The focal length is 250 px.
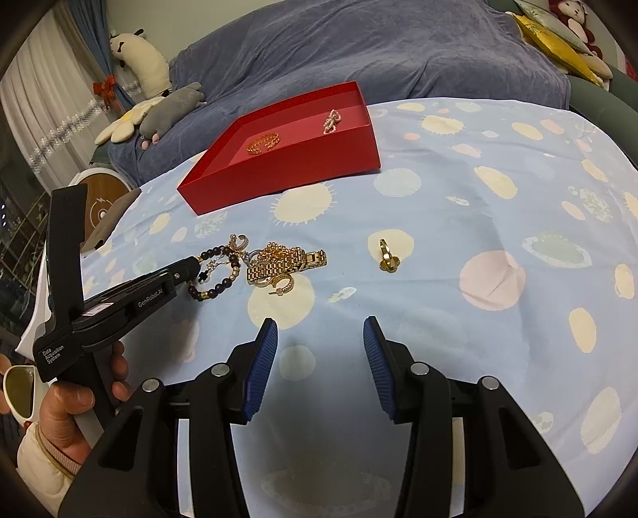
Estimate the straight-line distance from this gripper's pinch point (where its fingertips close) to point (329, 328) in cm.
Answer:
2.4

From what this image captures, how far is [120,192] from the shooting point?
3.125ft

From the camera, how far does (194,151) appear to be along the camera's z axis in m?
0.902

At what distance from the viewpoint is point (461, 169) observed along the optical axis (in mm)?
205

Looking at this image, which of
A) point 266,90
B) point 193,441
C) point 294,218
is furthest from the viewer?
point 266,90

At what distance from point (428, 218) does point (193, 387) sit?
7.46 inches

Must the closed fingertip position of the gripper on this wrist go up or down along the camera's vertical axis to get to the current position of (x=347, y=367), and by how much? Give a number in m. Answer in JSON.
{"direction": "down", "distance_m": 0.027}

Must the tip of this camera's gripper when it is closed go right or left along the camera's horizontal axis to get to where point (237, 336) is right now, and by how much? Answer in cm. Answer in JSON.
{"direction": "left", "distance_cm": 6.1}

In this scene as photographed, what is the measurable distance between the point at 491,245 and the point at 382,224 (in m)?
0.090

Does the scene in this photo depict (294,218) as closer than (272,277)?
No

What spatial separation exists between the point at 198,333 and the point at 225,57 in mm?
1591

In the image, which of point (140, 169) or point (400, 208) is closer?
point (400, 208)

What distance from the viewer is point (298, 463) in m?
0.101

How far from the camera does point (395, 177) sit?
0.227 metres

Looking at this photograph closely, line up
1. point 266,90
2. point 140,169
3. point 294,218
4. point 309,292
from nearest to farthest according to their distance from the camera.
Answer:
point 309,292, point 294,218, point 266,90, point 140,169

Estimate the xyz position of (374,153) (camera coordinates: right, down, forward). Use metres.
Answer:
(0.053, -0.102, 0.219)

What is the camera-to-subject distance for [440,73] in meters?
0.576

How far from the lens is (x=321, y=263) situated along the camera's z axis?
0.611ft

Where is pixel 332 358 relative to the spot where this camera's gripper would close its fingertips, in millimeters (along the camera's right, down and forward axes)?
(7, 24, 9)

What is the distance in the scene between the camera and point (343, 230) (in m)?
0.202

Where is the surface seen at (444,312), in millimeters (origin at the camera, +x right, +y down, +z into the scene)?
(76, 33, 134)

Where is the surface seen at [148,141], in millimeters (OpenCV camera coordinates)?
(-926, -632, 977)

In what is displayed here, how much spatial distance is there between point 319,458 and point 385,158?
0.277 m

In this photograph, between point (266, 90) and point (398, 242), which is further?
point (266, 90)

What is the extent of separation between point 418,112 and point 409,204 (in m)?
0.229

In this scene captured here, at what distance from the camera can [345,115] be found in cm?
36.0

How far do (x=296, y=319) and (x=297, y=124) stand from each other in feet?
1.208
